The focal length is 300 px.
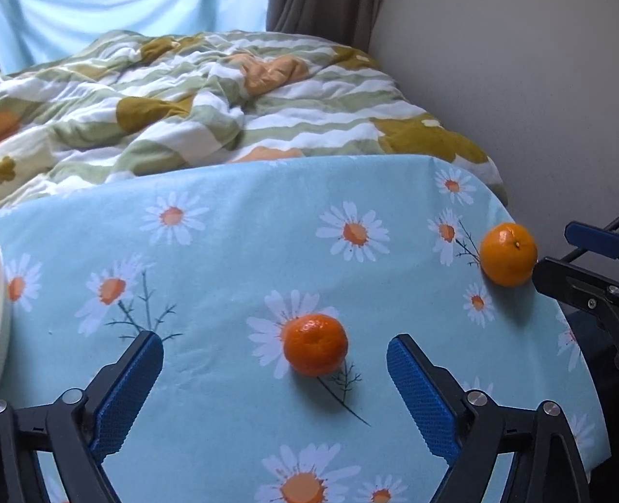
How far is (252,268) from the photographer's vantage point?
0.208 metres

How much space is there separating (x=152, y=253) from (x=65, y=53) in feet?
4.669

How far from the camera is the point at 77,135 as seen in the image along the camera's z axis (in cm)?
45.4

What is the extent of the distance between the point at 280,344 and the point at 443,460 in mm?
147

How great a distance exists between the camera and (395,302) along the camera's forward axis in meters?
0.216

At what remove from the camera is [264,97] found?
26.17 inches

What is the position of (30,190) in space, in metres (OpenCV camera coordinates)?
(-0.540, -0.123, 0.383)

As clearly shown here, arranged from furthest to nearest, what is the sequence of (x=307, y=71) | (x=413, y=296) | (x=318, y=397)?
(x=307, y=71) → (x=413, y=296) → (x=318, y=397)

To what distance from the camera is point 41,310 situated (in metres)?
0.150

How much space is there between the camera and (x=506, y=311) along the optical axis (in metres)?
0.233

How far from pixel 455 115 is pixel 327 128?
491 millimetres

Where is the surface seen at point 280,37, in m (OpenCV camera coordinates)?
(-0.085, -0.807, 0.914)

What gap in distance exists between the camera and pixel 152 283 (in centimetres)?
18.5

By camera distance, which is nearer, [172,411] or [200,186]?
[172,411]

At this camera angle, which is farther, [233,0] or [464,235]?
[233,0]

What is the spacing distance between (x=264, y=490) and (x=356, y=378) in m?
0.093

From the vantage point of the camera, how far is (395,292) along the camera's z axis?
221 mm

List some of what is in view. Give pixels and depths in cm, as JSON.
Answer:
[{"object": "table", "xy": [230, 257], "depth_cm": 20.8}]
